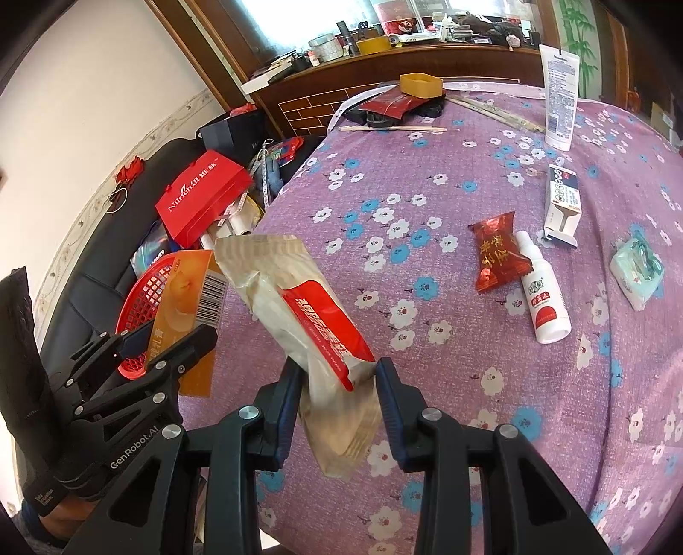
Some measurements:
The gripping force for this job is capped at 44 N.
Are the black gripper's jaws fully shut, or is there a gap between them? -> The jaws are open, with a gap between them.
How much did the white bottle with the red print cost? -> The photo can't tell us that.
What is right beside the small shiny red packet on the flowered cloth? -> A white bottle with red markings is next to the red packet.
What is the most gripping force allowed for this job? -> The gripping force may not go above 44 N.
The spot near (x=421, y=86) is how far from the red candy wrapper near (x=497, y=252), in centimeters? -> about 34.7 centimetres
